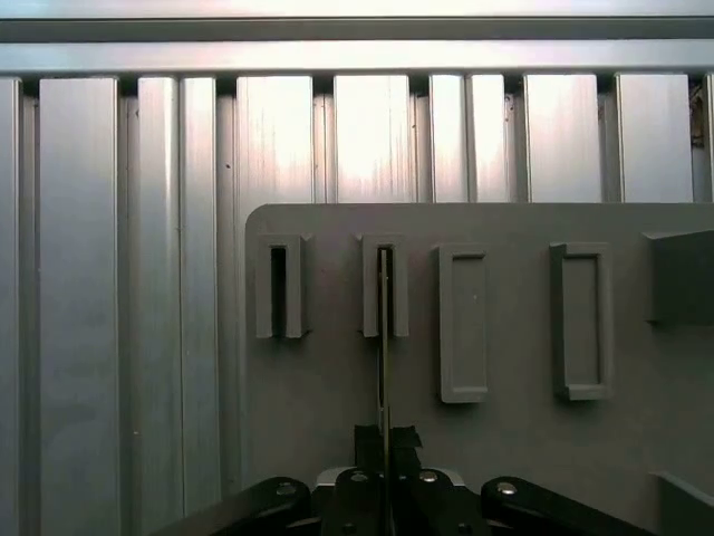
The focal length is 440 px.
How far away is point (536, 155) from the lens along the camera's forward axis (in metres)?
0.183

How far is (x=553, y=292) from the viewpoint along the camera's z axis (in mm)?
171

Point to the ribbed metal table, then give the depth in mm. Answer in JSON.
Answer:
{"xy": [135, 280], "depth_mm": 179}

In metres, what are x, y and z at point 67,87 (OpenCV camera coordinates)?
(-0.118, -0.077, 0.180)

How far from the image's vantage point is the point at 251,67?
0.182 meters

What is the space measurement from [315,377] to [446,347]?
0.170ft

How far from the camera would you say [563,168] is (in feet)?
0.599

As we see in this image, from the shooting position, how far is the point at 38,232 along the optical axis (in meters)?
0.179

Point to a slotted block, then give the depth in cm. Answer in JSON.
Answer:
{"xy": [401, 290], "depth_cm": 15.2}

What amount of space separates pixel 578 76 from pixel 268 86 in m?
0.130

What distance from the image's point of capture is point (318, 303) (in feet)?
0.564

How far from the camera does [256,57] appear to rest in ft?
0.596

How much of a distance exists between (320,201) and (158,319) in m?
0.081

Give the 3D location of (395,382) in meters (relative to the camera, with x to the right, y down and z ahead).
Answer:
(0.016, 0.042, 0.171)

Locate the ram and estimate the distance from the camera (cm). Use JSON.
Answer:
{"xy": [382, 336], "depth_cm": 15.7}

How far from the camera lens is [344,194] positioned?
0.180 metres
